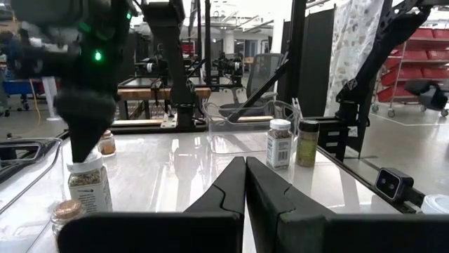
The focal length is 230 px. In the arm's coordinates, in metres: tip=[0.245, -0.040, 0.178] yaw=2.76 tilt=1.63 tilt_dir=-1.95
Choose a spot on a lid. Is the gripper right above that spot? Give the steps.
Lid: pixel (309, 126)
Spot straight below the gripper: below the picture
Offset right in the picture ≈ 0.179 m
Offset up in the picture ≈ 0.399 m
Picture right, in the arm's axes = (cos(yaw), sin(yaw)) = (cos(2.76), sin(2.76)) = (-0.928, 0.372)
Picture up, in the arm's axes = (-sin(yaw), cos(yaw)) = (-0.372, -0.928)
Move = offset right · picture right + offset up · picture up = 0.179 · (-0.928, 0.372) + 0.399 · (-0.372, -0.928) = (-0.315, -0.304) m
Goal = tip + move = (0.245, -0.040) + (-0.315, -0.304) = (-0.070, -0.344) m
Length of the move = √((-0.315)² + (-0.304)²) = 0.438 m
Lined up (within 0.02 m)? 0.438 ≥ 0.02, so no
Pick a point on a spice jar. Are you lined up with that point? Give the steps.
Spice jar: pixel (279, 133)
Spot straight below the gripper: below the picture
Offset right in the picture ≈ 0.106 m
Offset up in the picture ≈ 0.382 m
Picture right, in the arm's axes = (cos(yaw), sin(yaw)) = (cos(2.76), sin(2.76)) = (-0.928, 0.372)
Picture up, in the arm's axes = (-sin(yaw), cos(yaw)) = (-0.372, -0.928)
Move = offset right · picture right + offset up · picture up = 0.106 · (-0.928, 0.372) + 0.382 · (-0.372, -0.928) = (-0.240, -0.315) m
Goal = tip + move = (0.245, -0.040) + (-0.240, -0.315) = (0.005, -0.355) m
Length of the move = √((-0.240)² + (-0.315)²) = 0.396 m
Lined up (within 0.02 m)? 0.396 ≥ 0.02, so no
